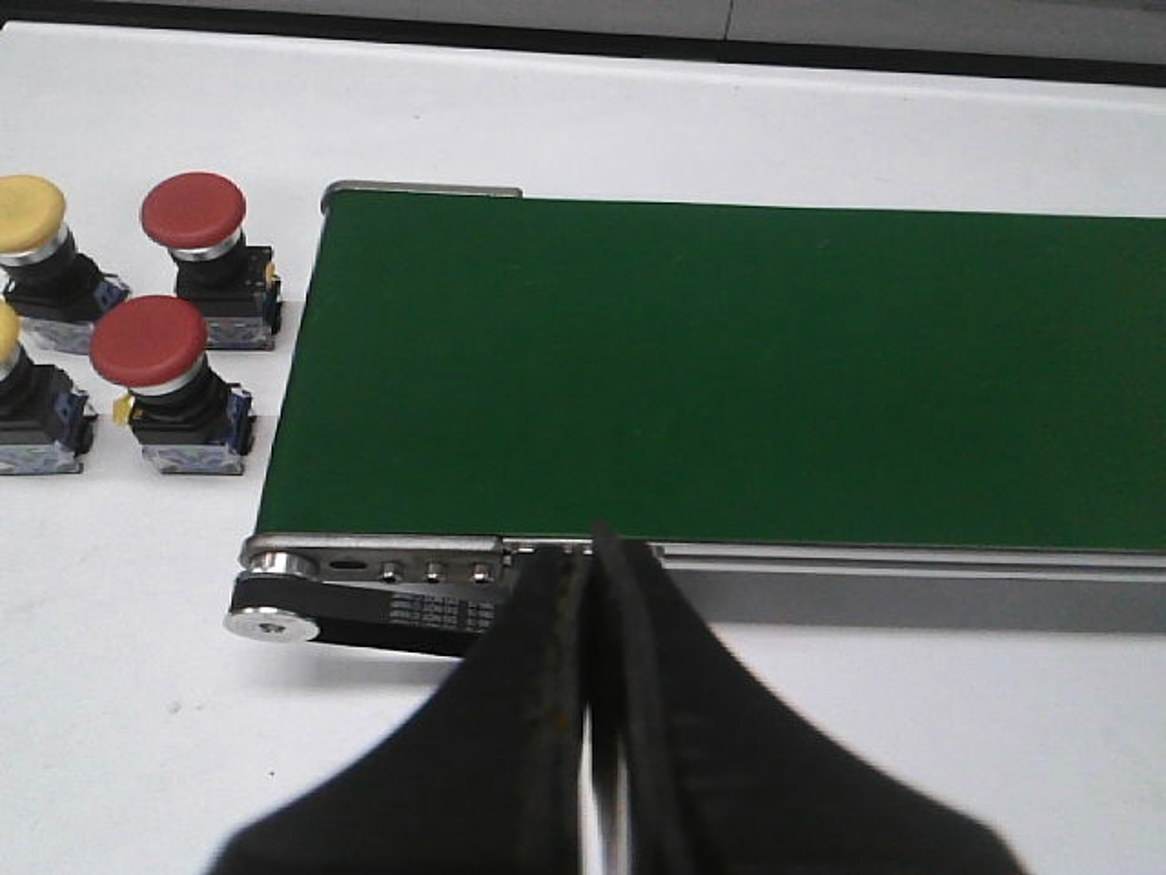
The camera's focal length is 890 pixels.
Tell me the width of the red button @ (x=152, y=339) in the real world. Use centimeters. Looks like 3.7 centimeters.
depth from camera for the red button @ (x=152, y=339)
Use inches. The camera is 12.1 inches from the red button @ (x=152, y=339).
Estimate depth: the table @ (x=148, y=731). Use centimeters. I'd estimate 31.0 centimeters.
